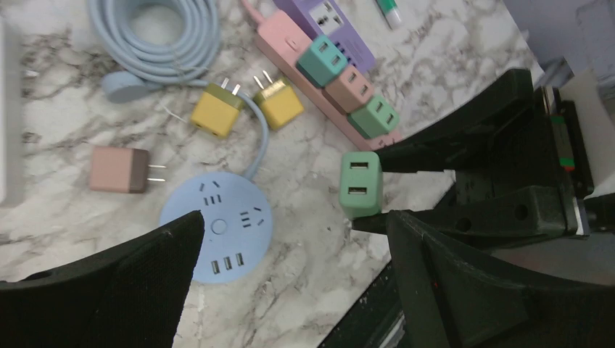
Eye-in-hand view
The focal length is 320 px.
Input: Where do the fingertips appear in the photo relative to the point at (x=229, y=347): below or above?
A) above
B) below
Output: A
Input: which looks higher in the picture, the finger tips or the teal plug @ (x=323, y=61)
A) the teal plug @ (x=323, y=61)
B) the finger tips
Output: A
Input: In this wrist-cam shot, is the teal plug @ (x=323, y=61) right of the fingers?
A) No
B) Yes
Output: B
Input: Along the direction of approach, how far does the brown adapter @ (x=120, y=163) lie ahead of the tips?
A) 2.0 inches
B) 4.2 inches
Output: B
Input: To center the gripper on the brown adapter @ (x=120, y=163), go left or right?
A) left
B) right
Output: A
